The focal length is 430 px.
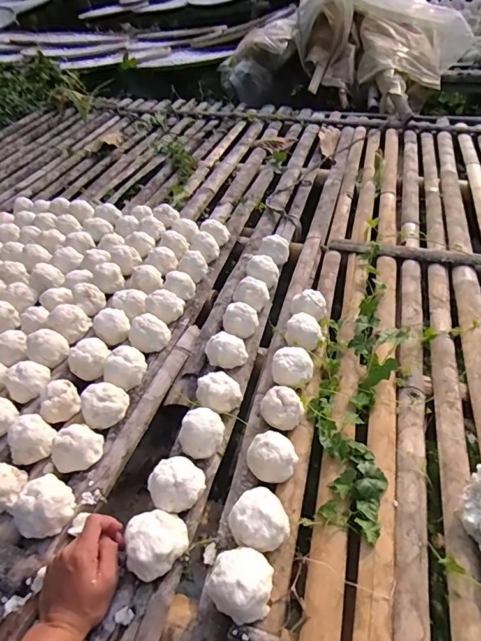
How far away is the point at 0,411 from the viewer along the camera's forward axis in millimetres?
660

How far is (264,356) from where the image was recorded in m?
0.80

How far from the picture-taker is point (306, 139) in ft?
4.99

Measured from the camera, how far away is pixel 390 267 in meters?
0.96

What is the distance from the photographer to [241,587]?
1.508 ft

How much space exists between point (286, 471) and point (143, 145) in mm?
1351

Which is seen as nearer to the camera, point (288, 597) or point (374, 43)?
point (288, 597)

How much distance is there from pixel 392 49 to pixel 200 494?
74.55 inches

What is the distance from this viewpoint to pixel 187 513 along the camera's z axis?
1.878ft

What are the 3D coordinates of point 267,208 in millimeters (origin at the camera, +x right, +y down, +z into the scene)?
(75, -310, 1183)

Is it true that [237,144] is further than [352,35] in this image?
No

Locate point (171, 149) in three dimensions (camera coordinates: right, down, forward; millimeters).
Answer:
(-245, -607, 1511)

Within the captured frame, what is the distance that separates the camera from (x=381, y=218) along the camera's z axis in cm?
111.3

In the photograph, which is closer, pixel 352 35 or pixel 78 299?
pixel 78 299

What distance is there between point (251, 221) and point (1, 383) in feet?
2.38

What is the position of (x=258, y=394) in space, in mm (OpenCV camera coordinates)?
(30, 123, 715)

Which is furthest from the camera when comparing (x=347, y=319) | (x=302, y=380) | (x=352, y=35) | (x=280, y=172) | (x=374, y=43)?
(x=352, y=35)

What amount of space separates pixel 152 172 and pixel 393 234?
829mm

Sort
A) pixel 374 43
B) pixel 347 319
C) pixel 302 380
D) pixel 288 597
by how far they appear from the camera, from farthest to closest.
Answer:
pixel 374 43 → pixel 347 319 → pixel 302 380 → pixel 288 597

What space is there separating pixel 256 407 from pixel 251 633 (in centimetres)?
30.8

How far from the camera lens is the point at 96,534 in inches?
20.08

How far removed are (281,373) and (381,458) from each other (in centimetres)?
19.7

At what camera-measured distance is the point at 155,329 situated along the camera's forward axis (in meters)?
0.79
